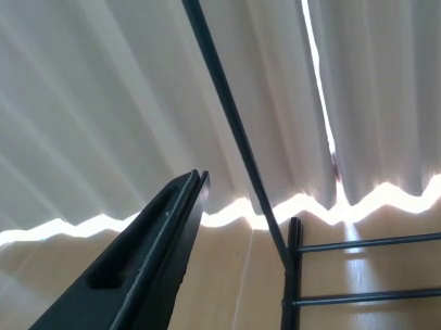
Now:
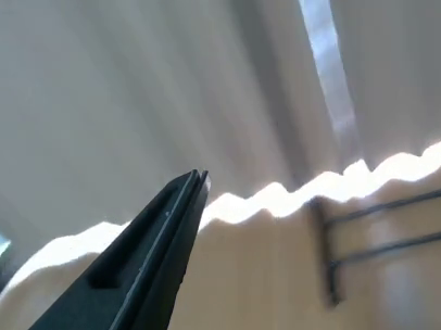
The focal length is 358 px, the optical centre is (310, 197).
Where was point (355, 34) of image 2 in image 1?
[348, 45]
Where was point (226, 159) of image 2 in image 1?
[194, 166]
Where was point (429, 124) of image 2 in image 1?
[427, 154]
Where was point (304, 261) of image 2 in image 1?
[265, 295]
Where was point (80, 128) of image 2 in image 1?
[27, 117]
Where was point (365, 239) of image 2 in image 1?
[336, 279]
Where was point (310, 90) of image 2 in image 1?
[290, 103]
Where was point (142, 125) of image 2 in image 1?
[98, 121]
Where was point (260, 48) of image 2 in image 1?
[232, 50]
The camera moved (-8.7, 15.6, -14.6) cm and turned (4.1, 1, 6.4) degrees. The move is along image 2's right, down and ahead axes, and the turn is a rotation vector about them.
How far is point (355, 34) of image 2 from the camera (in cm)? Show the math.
Match in image 1: (348, 45)
Lens distortion: small
Without the rotation = (348, 45) rotated by (-4.1, -1, -6.4) degrees = (325, 72)
Parallax in y = 72 - 34 = 38 px
Pixels from centre = 72 - 197 = -125 px
Depth = (focal length · move down - pixels from centre · move ahead) / parallax = (358 · 15.6 - (-125) · (-14.6)) / 38 = (5584.8 - 1825) / 38 = 3759.8 / 38 = 98.9 cm
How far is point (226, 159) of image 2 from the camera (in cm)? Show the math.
Match in image 1: (194, 166)
Lens distortion: small
Without the rotation = (194, 166) rotated by (-4.1, -1, -6.4) degrees = (186, 205)
Parallax in y = 205 - 159 = 46 px
Pixels from centre = 205 - 197 = 8 px
Depth = (focal length · move down - pixels from centre · move ahead) / parallax = (358 · 15.6 - 8 · (-14.6)) / 46 = (5584.8 - (-116.8)) / 46 = 5701.6 / 46 = 123.9 cm
